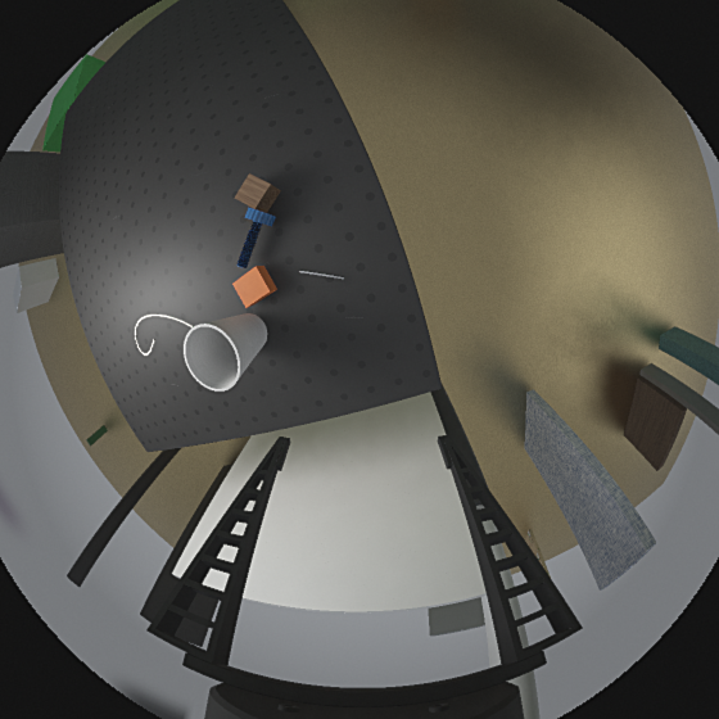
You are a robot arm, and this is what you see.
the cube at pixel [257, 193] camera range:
0.245 m.
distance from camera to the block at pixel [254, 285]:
0.300 m.
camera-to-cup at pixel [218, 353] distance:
0.312 m.
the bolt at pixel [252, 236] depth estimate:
0.276 m.
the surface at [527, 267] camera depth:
1.001 m.
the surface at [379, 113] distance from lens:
0.778 m.
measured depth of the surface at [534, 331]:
1.115 m.
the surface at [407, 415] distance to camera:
0.808 m.
